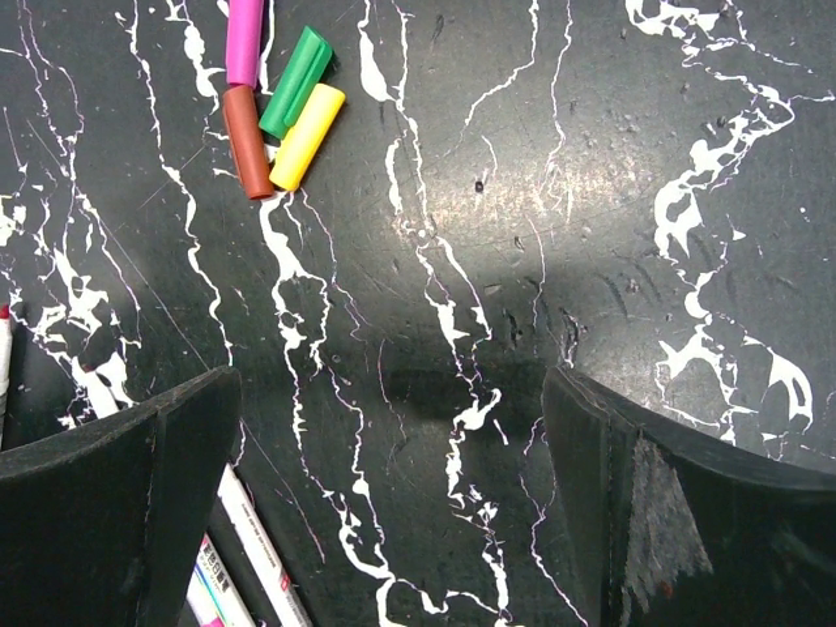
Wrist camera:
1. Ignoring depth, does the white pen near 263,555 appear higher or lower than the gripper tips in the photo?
lower
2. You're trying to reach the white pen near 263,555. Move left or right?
left
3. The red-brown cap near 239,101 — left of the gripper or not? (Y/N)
Y
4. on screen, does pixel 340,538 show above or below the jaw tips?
below
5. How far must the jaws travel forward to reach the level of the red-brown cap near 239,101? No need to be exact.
0.11 meters
